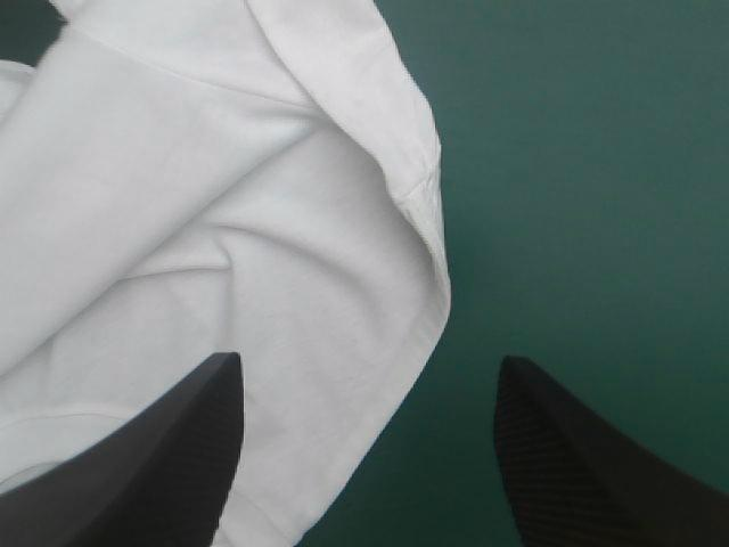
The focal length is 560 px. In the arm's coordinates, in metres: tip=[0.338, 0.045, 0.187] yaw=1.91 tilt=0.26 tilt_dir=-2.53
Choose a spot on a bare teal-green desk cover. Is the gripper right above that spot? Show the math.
Bare teal-green desk cover: pixel (581, 108)
Going straight down, the gripper lands at: (384, 296)
Gap right in the picture ≈ 0.073 m
Gap up in the picture ≈ 0.076 m
Picture right, in the arm's axes = (cos(yaw), sin(yaw)) = (cos(1.91), sin(1.91)) = (-0.333, 0.943)
Picture up, in the arm's axes = (-sin(yaw), cos(yaw)) = (-0.943, -0.333)
Move = gap right × picture right + gap up × picture up = 0.073 × (-0.333, 0.943) + 0.076 × (-0.943, -0.333) = (-0.096, 0.044) m
Goal = tip + move = (0.338, 0.045) + (-0.096, 0.044) = (0.242, 0.089) m
Distance to move = √((-0.096)² + 0.044²) = 0.106 m
Lined up (within 0.02 m)? 0.106 ≥ 0.02, so no
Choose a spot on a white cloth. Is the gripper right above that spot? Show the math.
White cloth: pixel (219, 164)
Going straight down, the gripper lands at: (384, 296)
Gap right in the picture ≈ -0.067 m
Gap up in the picture ≈ 0.050 m
Picture right, in the arm's axes = (cos(yaw), sin(yaw)) = (cos(1.91), sin(1.91)) = (-0.333, 0.943)
Picture up, in the arm's axes = (-sin(yaw), cos(yaw)) = (-0.943, -0.333)
Move = gap right × picture right + gap up × picture up = -0.067 × (-0.333, 0.943) + 0.050 × (-0.943, -0.333) = (-0.025, -0.080) m
Goal = tip + move = (0.338, 0.045) + (-0.025, -0.080) = (0.313, -0.035) m
Distance to move = √((-0.025)² + (-0.080)²) = 0.084 m
Lined up (within 0.02 m)? 0.084 ≥ 0.02, so no
